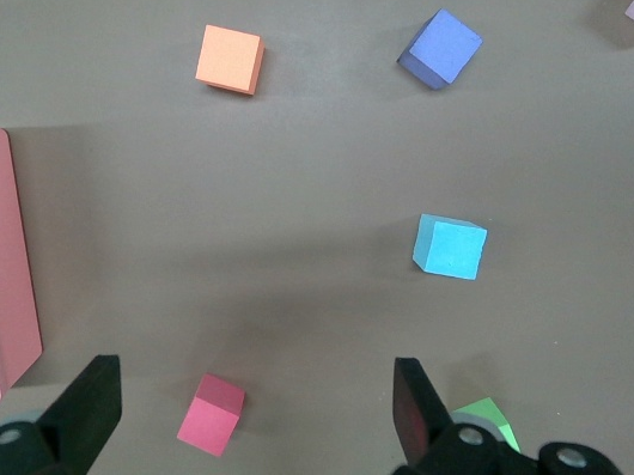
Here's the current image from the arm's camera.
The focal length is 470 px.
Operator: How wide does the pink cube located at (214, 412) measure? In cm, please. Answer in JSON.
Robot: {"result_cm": 5.8}
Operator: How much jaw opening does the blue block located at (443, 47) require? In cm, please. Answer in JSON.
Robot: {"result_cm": 6.0}
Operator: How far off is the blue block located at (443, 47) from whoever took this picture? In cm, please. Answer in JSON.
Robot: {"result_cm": 49.5}
